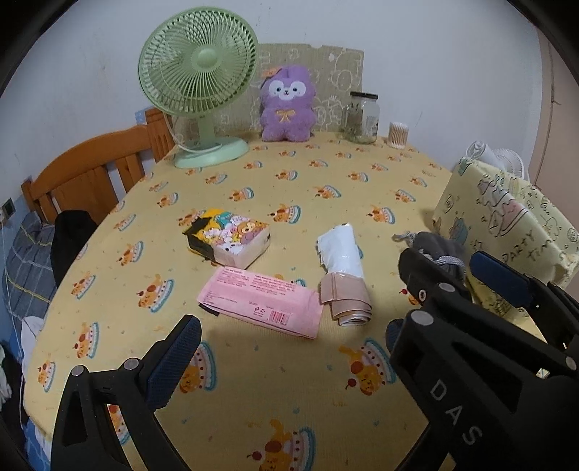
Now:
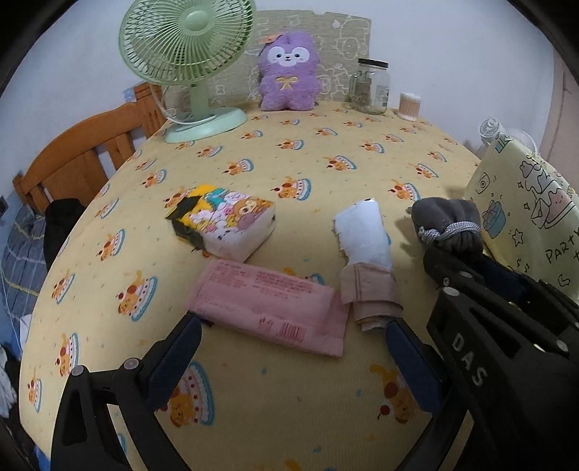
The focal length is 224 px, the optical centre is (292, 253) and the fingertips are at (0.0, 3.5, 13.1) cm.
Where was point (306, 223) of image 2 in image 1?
[294, 241]
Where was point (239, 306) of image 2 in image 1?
[239, 299]
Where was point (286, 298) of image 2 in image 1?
[275, 294]
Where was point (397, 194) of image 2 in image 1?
[374, 217]
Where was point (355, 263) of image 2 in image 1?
[333, 272]
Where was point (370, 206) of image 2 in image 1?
[346, 229]
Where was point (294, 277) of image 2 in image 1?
[283, 280]
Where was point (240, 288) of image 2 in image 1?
[241, 287]
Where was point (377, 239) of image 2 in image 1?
[351, 254]
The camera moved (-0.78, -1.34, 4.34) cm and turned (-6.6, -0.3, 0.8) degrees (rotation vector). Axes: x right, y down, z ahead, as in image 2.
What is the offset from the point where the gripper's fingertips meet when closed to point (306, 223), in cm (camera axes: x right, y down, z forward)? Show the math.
In image 1: (294, 241)
Lens distortion: small
Corrected for the turn = (294, 241) rotated by (6.6, 0.3, -0.8) degrees = (295, 215)
Parallax in x = 295 − 306 = -11 px
Pixels from centre = 295 − 292 = 3 px
Depth = (focal length × move right − pixels from centre × move ahead) / parallax = (224 × (-0.78) − 3 × 4.34) / (-11) = (-174.72 − 13.02) / (-11) = -187.74 / (-11) = 17.1 cm
Right of the camera = (x − centre x) × depth / focal length = (306 − 292) × 17.1 / 224 = 1.1 cm
Down from the camera = (y − centre y) × depth / focal length = (223 − 253) × 17.1 / 224 = -2.3 cm
From the fingertips = (right, down, depth) − fingertips = (1.1, -2.3, 17.1) − (0.0, 3.5, 13.1) = (1.1, -5.8, 4.0) cm
Would the fingertips close on that exact spot? no
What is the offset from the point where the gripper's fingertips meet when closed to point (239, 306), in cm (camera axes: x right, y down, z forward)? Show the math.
In image 1: (239, 299)
Lens distortion: small
Corrected for the turn = (239, 299) rotated by (6.6, 0.3, -0.8) degrees = (242, 273)
Parallax in y = 273 − 306 = -33 px
Pixels from centre = 273 − 253 = 20 px
Depth = (focal length × move down − pixels from centre × move ahead) / parallax = (224 × (-1.34) − 20 × 4.34) / (-33) = (-300.16 − 86.8) / (-33) = -386.96 / (-33) = 11.7 cm
Right of the camera ≈ -2.9 cm
Down from the camera ≈ 2.9 cm
From the fingertips = (right, down, depth) − fingertips = (-2.9, 2.9, 11.7) − (0.0, 3.5, 13.1) = (-2.9, -0.6, -1.4) cm
Would the fingertips close on that exact spot? maybe
